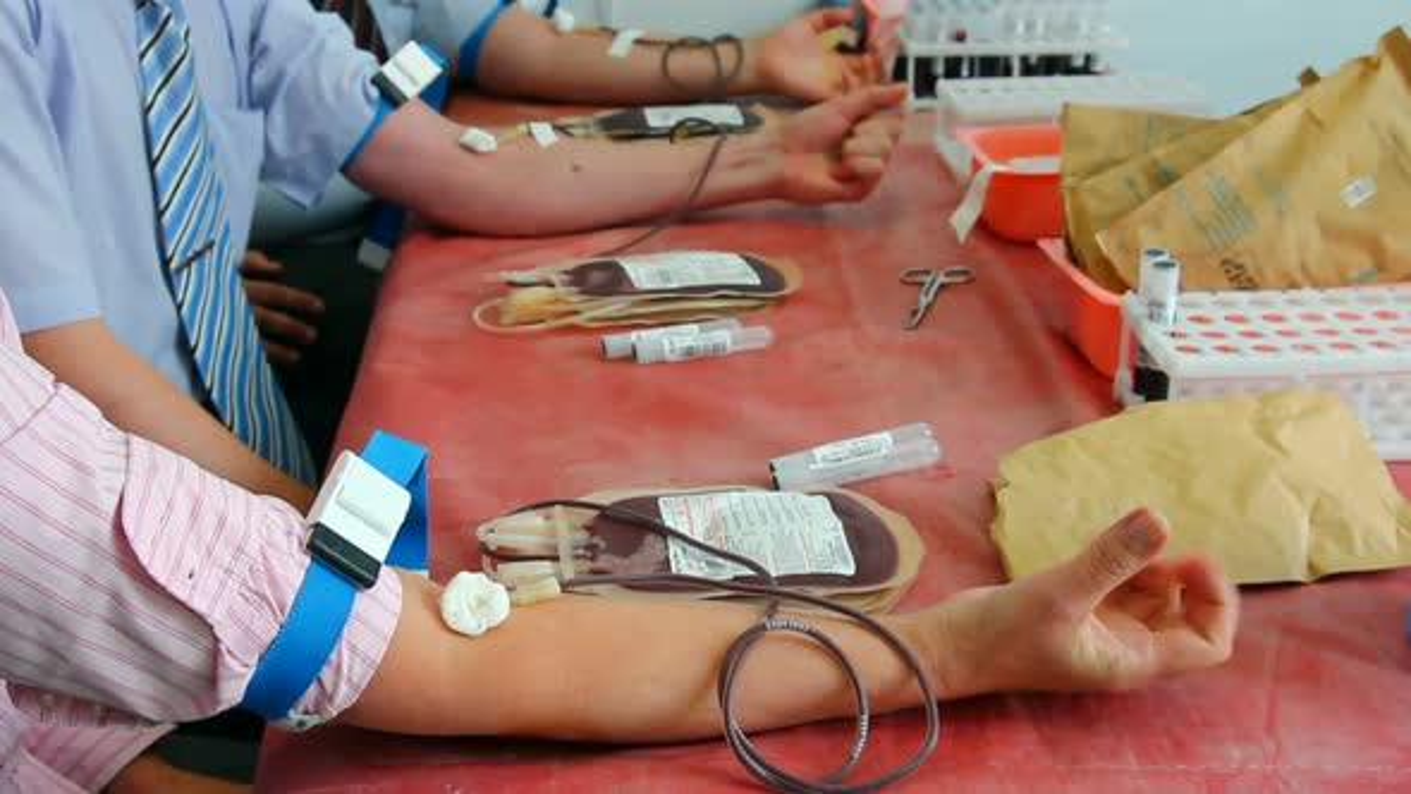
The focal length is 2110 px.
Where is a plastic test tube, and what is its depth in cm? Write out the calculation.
Location: (857, 457)
Endpoints: (773, 474), (938, 443)
Size in the image = √((938 - 773)² + (474 - 443)²) = 168 px
Real size ≈ 8.0 cm
Distance = focal length × real size / size in the image = 2110 × 8.0 / 168 = 100.5 cm
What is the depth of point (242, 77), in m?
1.312
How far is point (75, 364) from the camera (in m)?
1.005
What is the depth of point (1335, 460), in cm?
93.2
